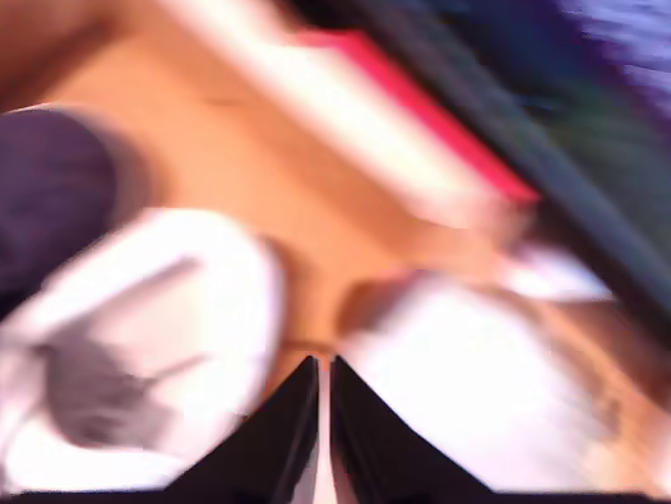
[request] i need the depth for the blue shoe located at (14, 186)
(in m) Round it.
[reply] I'd estimate 0.22 m.
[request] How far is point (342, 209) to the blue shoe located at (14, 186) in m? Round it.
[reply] I'd say 0.14 m.
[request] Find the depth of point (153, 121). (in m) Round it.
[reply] It's about 0.29 m away.
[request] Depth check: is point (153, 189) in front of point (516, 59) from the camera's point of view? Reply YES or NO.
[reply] NO
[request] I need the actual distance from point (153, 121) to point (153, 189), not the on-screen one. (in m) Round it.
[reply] Close to 0.04 m.
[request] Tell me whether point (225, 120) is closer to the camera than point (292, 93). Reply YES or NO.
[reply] NO
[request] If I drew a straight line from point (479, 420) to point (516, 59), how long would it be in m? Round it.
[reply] About 0.20 m.
